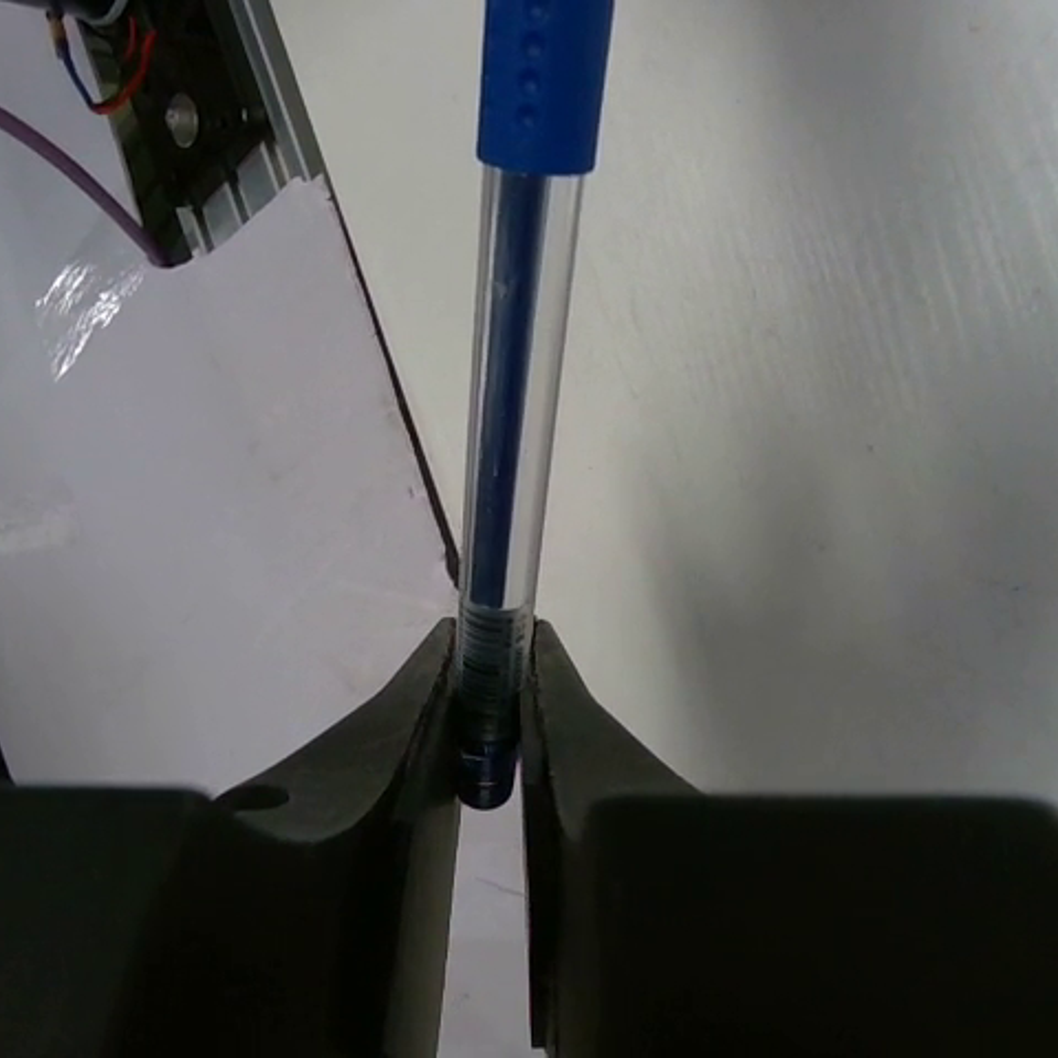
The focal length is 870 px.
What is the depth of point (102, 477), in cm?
48.3
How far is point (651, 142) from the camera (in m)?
0.23
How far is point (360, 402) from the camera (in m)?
0.33
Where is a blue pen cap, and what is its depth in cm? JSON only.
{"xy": [545, 45], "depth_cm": 7.2}
